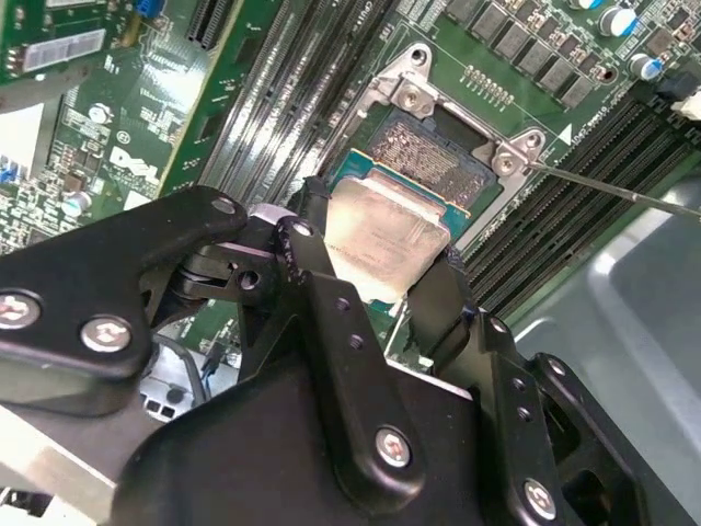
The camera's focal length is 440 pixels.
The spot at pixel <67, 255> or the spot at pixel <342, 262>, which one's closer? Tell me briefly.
The spot at pixel <67, 255> is in front.

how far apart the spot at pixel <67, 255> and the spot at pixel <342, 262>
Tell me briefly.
Roughly 93 millimetres.

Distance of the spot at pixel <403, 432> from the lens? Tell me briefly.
I'd estimate 65 millimetres.

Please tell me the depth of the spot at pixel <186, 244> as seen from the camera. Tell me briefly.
88 millimetres from the camera.

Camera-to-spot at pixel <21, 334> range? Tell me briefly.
About 54 millimetres from the camera.

